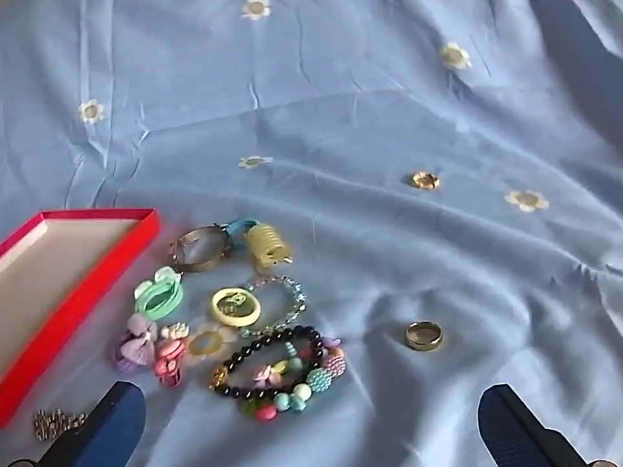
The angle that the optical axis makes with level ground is 31 degrees.
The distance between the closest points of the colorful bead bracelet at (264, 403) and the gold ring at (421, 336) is 0.050m.
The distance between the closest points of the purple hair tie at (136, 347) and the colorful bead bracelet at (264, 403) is 0.058m.
